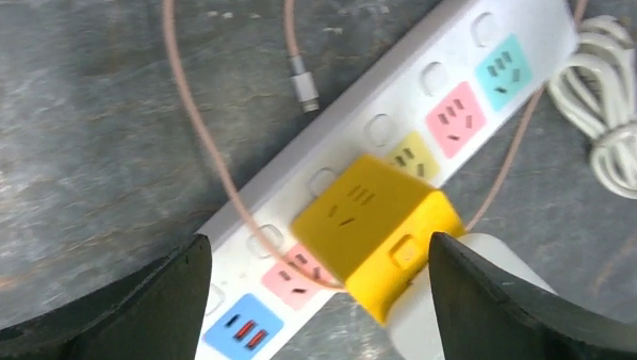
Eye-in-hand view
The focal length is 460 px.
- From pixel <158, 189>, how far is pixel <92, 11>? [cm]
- 8.6 centimeters.
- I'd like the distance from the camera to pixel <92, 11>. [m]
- 0.200 meters.
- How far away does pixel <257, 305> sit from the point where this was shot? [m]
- 0.244 meters.
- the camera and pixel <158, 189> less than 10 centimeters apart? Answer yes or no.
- No.
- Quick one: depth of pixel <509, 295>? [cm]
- 9.3 centimeters.
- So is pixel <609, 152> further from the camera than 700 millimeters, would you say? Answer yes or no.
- No.
